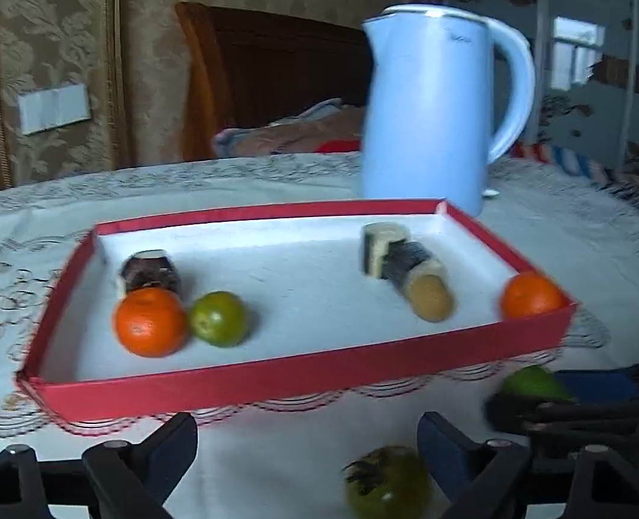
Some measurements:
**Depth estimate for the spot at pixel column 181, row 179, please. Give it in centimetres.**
57.7cm.

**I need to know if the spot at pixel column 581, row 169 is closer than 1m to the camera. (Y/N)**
N.

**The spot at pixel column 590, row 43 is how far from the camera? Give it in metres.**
2.733m.

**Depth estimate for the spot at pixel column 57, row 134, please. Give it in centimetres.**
88.3cm.

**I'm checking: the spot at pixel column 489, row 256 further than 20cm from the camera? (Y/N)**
Y.

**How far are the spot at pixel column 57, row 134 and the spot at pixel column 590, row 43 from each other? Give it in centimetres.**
357.1cm.

